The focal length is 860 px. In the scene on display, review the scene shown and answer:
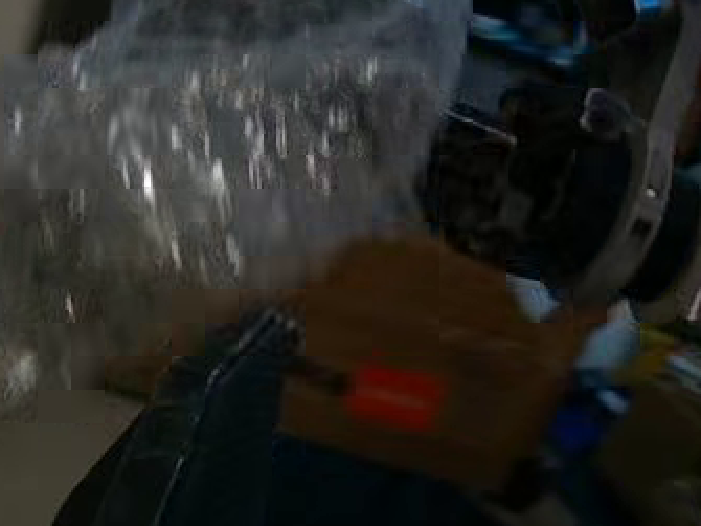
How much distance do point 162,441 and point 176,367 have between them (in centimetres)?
1.3

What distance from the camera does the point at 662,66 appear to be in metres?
0.24

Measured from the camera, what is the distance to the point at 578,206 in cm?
23.5

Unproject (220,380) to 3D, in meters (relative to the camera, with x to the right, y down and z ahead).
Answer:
(-0.013, 0.012, 0.089)

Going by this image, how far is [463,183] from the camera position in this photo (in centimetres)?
23.7

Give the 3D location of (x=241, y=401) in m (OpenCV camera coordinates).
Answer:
(-0.011, 0.014, 0.092)

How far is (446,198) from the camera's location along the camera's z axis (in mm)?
239

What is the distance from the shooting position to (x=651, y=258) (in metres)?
0.25

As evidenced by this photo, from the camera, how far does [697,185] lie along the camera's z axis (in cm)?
25.2

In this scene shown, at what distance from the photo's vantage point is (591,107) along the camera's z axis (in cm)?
22.9

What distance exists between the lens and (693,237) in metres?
0.25
